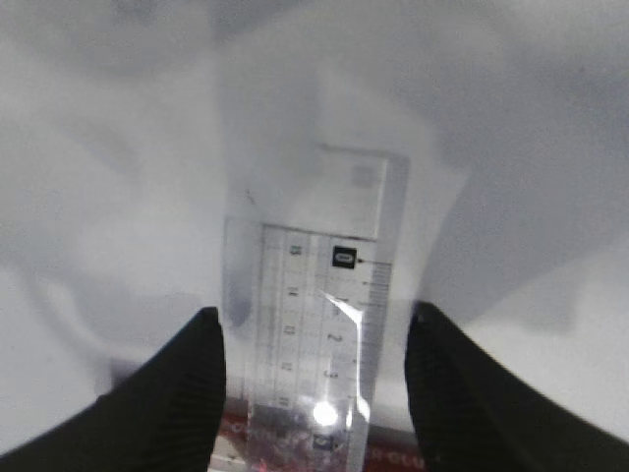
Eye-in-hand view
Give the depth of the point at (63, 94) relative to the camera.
About 0.115 m
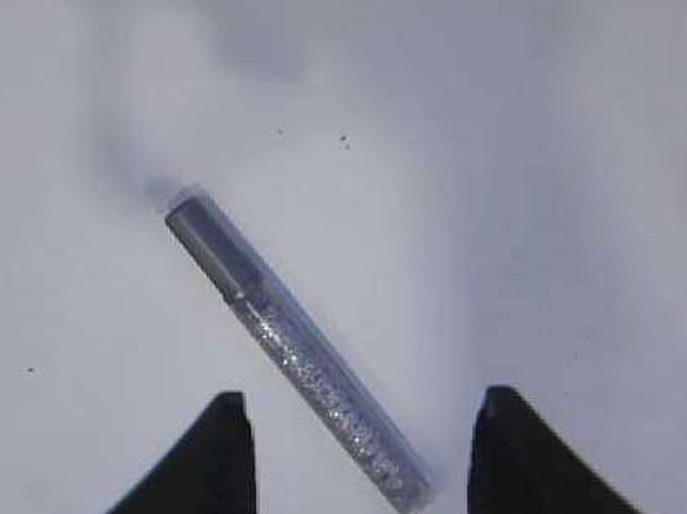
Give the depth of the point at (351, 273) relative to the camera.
About 0.258 m
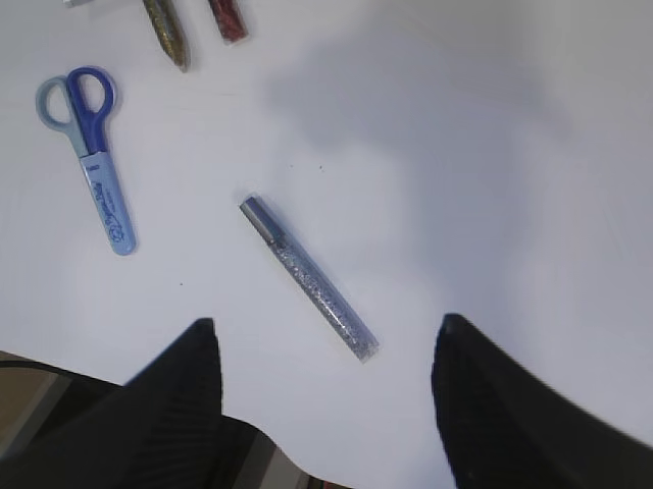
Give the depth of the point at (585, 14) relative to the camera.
About 0.302 m
